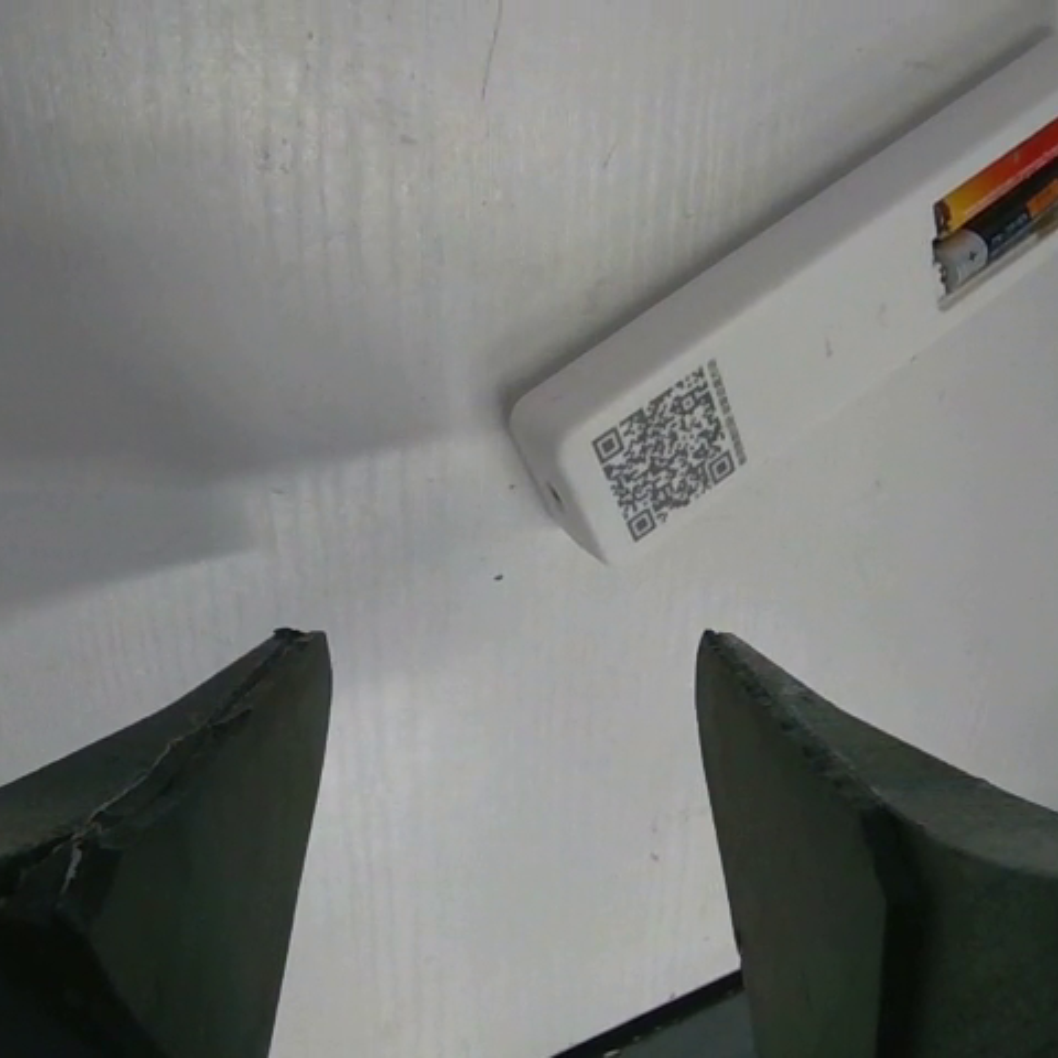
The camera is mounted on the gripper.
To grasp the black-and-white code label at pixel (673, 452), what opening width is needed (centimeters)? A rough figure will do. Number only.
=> 3
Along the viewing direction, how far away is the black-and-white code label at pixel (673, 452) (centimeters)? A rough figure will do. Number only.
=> 18
